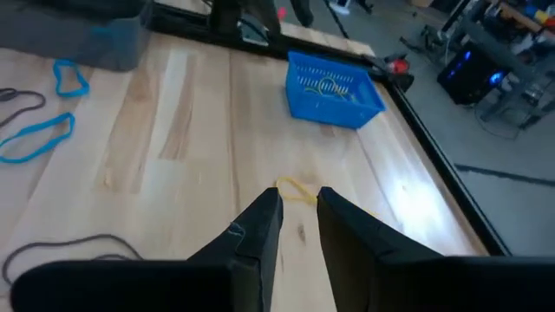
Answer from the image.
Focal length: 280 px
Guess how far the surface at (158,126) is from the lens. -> 34.8 cm
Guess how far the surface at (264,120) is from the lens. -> 41.9 cm
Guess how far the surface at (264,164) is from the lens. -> 36.2 cm
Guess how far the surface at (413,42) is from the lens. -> 354.7 cm
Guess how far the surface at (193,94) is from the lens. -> 40.8 cm
